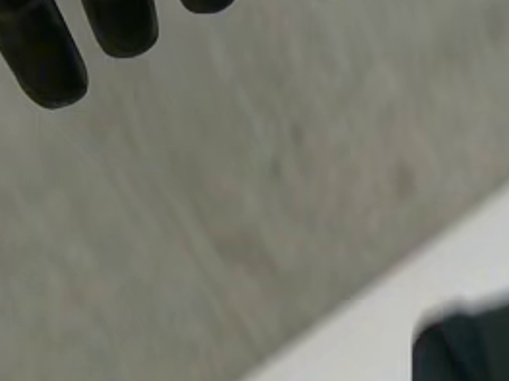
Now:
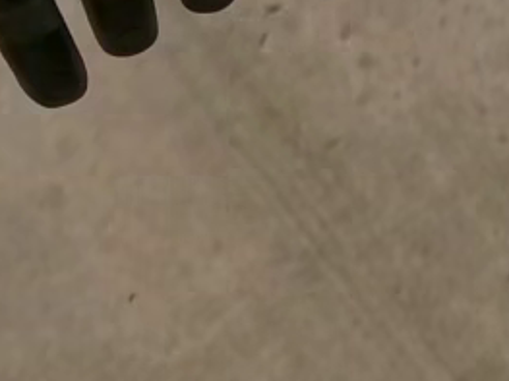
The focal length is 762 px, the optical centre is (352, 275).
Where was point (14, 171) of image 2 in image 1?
out of view
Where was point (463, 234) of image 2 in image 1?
[237, 123]
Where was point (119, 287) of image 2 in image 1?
out of view
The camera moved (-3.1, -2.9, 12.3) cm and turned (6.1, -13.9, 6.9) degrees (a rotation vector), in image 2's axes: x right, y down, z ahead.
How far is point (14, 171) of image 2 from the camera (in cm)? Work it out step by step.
Match in image 1: out of view, so can't triangulate
Estimated depth: about 51.8 cm
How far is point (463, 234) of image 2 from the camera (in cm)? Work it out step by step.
Match in image 1: (237, 123)
Lens distortion: small
Without the rotation = (237, 123) rotated by (-6.1, 13.9, -6.9) degrees = (411, 211)
Shift in x = 411 - 463 = -52 px
Pixels from centre = 411 - 352 = 59 px
Depth = (focal length * move right - pixels from centre * move ahead) / shift = (762 * (-3.1) - 59 * 12.3) / (-52) = (-2362.2 - 725.7) / (-52) = -3087.9 / (-52) = 59.4 cm
